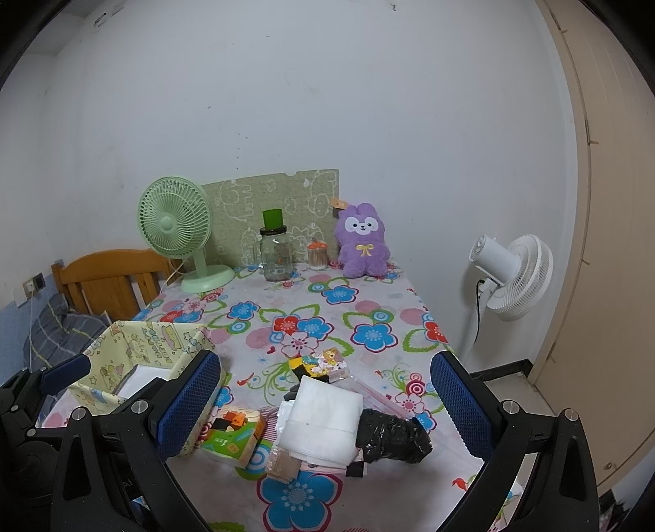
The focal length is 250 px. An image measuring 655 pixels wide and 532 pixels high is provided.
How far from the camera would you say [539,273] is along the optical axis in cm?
50.3

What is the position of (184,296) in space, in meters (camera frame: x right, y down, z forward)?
(-0.393, 0.043, 0.623)

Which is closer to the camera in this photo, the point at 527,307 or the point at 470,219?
the point at 527,307

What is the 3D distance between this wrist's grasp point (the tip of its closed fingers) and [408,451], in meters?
0.166

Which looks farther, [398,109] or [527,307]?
[398,109]

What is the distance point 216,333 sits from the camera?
45.8cm

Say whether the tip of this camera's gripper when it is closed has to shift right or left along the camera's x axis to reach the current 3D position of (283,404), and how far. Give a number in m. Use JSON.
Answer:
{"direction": "left", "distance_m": 0.046}

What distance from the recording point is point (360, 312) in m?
0.503

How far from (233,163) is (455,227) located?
742 mm

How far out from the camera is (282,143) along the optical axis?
0.658 m

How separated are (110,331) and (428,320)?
57.1 cm

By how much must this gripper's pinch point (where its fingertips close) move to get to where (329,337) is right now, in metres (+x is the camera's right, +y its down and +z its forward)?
(0.006, 0.062, 0.304)

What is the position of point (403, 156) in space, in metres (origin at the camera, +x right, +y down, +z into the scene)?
(0.234, -0.374, 0.670)

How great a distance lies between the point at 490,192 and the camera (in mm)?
700

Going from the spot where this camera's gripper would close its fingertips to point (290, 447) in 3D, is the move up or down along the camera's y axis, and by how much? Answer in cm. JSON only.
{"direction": "down", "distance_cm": 12.1}

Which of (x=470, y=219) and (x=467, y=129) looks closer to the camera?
(x=467, y=129)

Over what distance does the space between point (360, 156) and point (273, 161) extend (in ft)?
0.843

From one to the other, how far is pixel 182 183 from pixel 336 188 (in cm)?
43.4

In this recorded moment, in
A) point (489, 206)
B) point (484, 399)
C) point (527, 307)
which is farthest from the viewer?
point (489, 206)

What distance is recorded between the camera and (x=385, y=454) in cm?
20.3

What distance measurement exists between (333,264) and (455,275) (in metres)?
0.444

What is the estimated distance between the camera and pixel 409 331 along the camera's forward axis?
1.400ft

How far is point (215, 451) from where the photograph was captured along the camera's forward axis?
20.6 centimetres

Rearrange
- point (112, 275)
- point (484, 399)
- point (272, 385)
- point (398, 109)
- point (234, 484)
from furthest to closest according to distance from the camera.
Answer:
point (112, 275) > point (398, 109) > point (272, 385) > point (234, 484) > point (484, 399)

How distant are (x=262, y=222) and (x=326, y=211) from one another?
0.201 meters

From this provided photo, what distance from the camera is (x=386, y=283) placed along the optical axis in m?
0.619

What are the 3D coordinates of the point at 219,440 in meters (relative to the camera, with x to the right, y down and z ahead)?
(-0.116, 0.176, 0.219)
